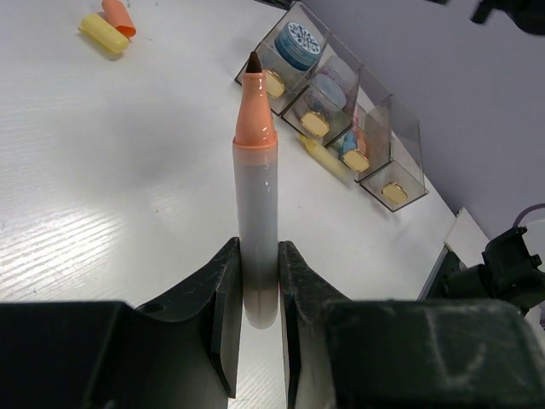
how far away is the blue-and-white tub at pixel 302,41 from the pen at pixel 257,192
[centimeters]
41.4 centimeters
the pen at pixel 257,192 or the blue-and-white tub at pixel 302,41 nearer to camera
The pen
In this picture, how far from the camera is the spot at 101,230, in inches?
9.7 inches
